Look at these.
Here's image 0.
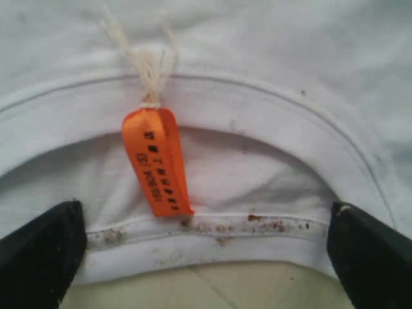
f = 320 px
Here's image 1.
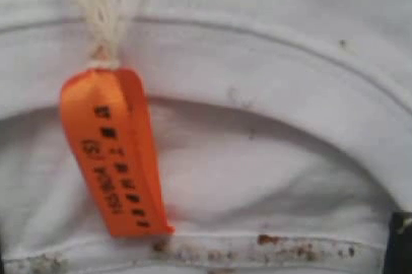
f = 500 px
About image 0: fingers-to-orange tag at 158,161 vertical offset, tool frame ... 3.0 centimetres up
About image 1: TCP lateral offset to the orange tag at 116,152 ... 1.7 centimetres to the left
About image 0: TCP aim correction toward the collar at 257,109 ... 1.8 centimetres to the right; 4.1 centimetres up
